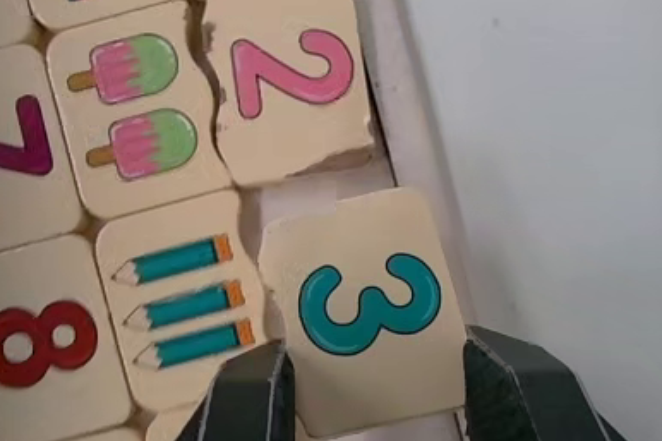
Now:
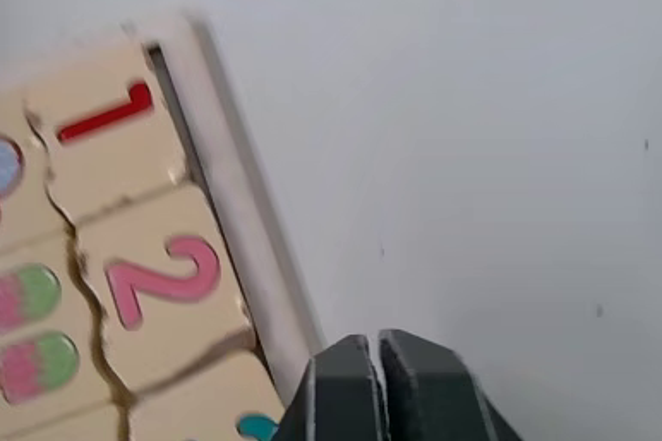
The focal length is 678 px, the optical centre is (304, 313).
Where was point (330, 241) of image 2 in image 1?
[464, 41]
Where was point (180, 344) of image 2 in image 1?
[304, 134]
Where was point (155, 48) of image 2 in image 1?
out of view
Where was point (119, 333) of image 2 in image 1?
[236, 122]
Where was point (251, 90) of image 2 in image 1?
out of view
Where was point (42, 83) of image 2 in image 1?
out of view
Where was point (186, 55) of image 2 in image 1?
out of view
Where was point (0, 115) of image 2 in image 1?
out of view
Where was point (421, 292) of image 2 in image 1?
[551, 107]
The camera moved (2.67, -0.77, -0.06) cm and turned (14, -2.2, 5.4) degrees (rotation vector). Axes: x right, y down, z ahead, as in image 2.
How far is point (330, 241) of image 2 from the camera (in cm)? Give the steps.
Same point in image 1: (464, 41)
Lens distortion: small
Without the rotation = (464, 41) rotated by (-14, 2.2, -5.4) degrees = (463, 204)
Disparity in x = 463 − 330 = 133 px
Pixels from centre = 463 − 304 = 159 px
Depth = (focal length × move right − pixels from centre × move ahead) ÷ disparity = (678 × 2.67 − 159 × (-0.06)) ÷ 133 = (1810.26 − (-9.54)) ÷ 133 = 1819.8 ÷ 133 = 13.7 cm
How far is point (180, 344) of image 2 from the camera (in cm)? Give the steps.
Same point in image 1: (304, 134)
Lens distortion: small
Without the rotation = (304, 134) rotated by (-14, 2.2, -5.4) degrees = (321, 303)
Disparity in x = 321 − 180 = 141 px
Pixels from centre = 321 − 304 = 17 px
Depth = (focal length × move right − pixels from centre × move ahead) ÷ disparity = (678 × 2.67 − 17 × (-0.06)) ÷ 141 = (1810.26 − (-1.02)) ÷ 141 = 1811.28 ÷ 141 = 12.8 cm
